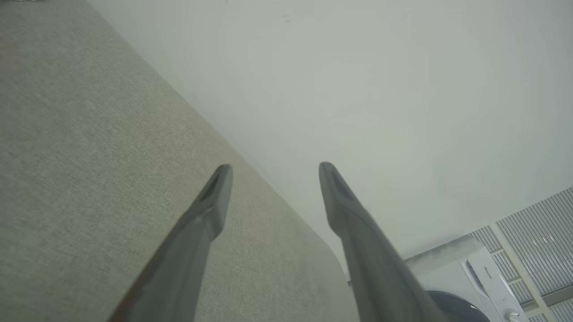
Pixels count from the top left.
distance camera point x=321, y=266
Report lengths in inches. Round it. 21 in
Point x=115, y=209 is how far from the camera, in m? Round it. 0.19 m
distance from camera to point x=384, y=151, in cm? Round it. 77 cm
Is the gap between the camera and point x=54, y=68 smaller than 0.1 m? No
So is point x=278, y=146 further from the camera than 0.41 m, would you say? Yes
